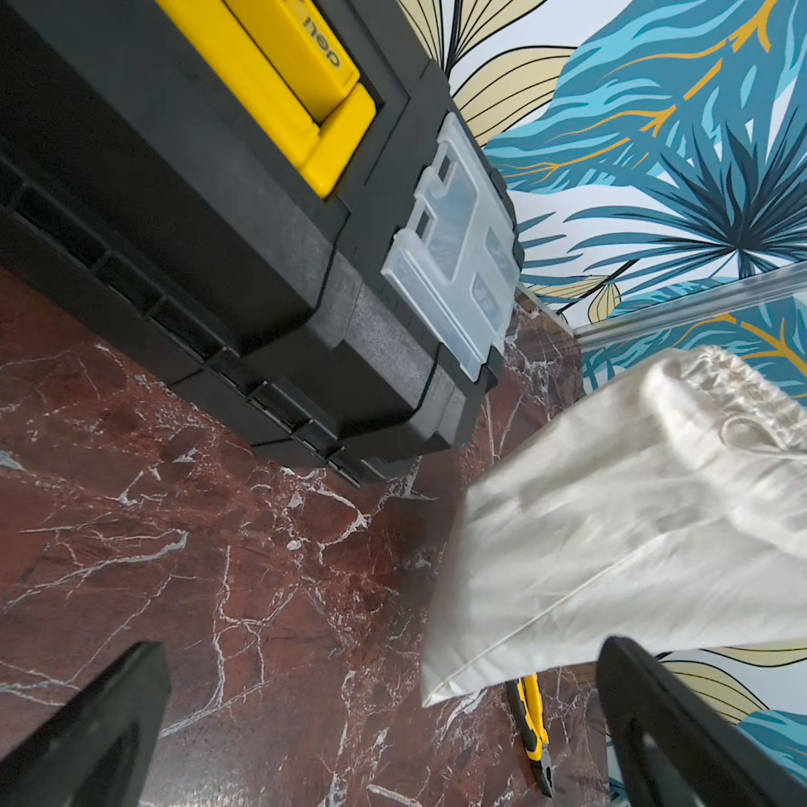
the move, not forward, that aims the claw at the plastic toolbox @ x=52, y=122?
Left by 10.9 cm; up by 9.8 cm.
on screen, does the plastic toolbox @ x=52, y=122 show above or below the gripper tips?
Above.
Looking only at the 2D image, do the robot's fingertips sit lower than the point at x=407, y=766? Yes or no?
No.
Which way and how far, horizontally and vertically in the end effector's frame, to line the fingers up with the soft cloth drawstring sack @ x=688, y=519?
Right by 16.5 cm; down by 7.5 cm.
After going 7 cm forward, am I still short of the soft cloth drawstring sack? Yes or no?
Yes.
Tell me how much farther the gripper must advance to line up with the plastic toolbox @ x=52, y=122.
Around 11.1 cm.
